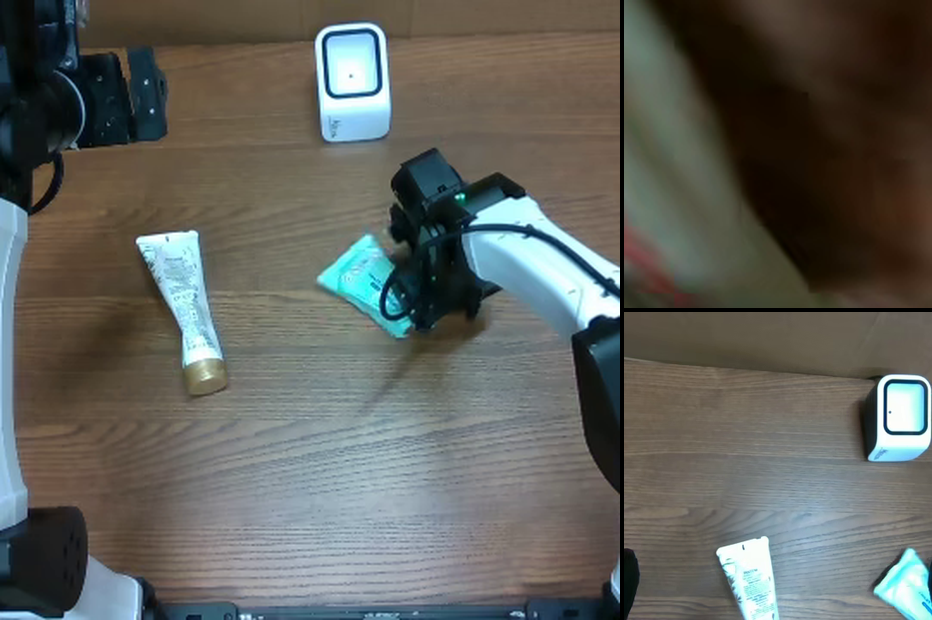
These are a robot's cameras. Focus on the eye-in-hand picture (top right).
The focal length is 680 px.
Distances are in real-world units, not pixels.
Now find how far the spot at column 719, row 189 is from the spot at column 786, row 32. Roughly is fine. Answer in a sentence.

The real-world distance between the spot at column 786, row 32 and the spot at column 719, row 189 is approximately 25 mm.

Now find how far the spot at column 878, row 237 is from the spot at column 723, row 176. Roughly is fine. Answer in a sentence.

The real-world distance between the spot at column 723, row 176 and the spot at column 878, row 237 is approximately 24 mm.

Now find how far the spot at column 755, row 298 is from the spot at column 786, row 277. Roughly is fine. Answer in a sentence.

The real-world distance between the spot at column 786, row 277 and the spot at column 755, row 298 is approximately 6 mm.

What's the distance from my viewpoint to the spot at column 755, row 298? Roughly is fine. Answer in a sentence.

In this image, the depth of the spot at column 755, row 298 is roughly 107 mm.

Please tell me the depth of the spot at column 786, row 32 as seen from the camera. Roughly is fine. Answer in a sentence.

The camera sees the spot at column 786, row 32 at a depth of 91 mm.

